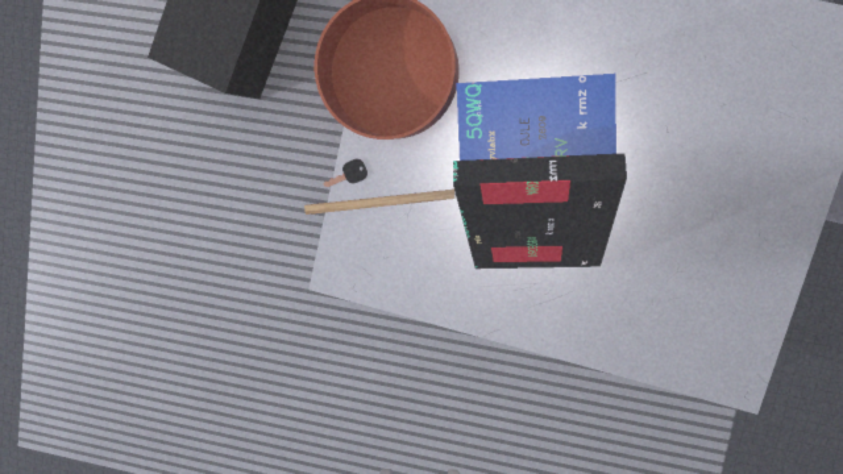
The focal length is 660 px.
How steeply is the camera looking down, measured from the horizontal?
~78 degrees

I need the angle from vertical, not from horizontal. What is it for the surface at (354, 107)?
~90 degrees

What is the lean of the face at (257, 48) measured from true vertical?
~0 degrees

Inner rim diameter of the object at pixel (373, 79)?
~12.0 centimeters

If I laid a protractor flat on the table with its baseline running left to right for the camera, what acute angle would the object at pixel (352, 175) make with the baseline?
~23 degrees

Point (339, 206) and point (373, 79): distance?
~12.4 centimeters

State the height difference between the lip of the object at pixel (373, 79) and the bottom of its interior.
~4.3 centimeters

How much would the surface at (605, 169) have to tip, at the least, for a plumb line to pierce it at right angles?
~28 degrees

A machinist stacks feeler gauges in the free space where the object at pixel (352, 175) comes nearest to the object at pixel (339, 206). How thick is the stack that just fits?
~1.5 centimeters

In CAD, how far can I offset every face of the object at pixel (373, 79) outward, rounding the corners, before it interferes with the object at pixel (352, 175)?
~2.6 centimeters

